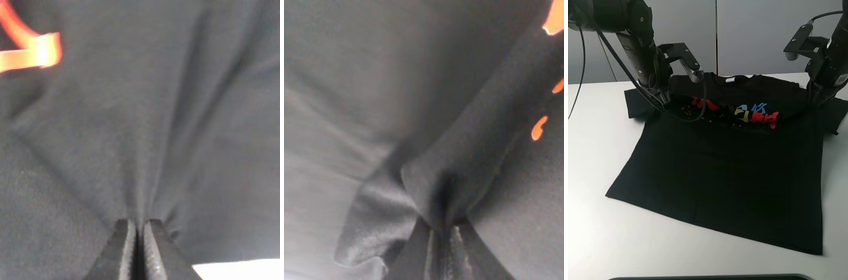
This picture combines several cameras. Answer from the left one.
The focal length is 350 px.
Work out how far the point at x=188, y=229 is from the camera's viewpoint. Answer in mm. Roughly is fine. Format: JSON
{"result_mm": 234}
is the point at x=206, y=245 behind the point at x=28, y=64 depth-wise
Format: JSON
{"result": true}
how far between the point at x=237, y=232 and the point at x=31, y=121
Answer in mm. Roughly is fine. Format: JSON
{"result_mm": 153}
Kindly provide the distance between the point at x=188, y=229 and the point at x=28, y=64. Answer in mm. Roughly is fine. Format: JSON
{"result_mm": 143}
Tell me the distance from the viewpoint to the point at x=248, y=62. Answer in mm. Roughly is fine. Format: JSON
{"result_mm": 215}
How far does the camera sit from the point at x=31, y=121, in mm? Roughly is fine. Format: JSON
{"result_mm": 199}
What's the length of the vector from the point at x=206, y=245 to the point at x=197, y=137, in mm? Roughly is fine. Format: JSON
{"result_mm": 76}
